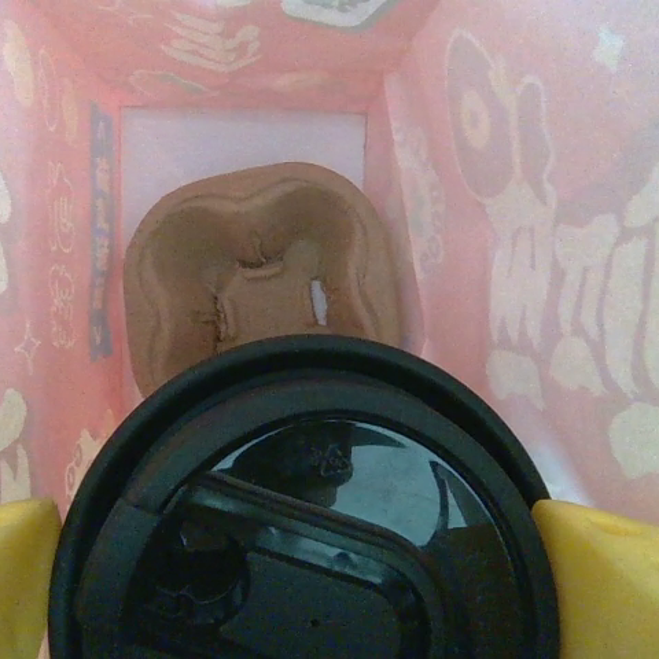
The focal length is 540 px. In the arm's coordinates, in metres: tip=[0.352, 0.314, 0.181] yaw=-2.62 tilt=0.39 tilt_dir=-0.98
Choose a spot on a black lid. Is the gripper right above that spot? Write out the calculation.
Black lid: at (309, 522)
Going straight down, the gripper lands at: (296, 526)
Gap right in the picture ≈ 0.002 m
Gap up in the picture ≈ 0.008 m
Picture right, in the arm's axes = (cos(yaw), sin(yaw)) = (cos(-2.62), sin(-2.62)) = (-0.867, -0.498)
Picture up, in the arm's axes = (-sin(yaw), cos(yaw)) = (0.498, -0.867)
Move = gap right × picture right + gap up × picture up = 0.002 × (-0.867, -0.498) + 0.008 × (0.498, -0.867) = (0.002, -0.008) m
Goal = tip + move = (0.352, 0.314) + (0.002, -0.008) = (0.354, 0.306) m
Distance to move = √(0.002² + (-0.008)²) = 0.008 m
Lined up (within 0.02 m)? 0.008 < 0.02, so yes
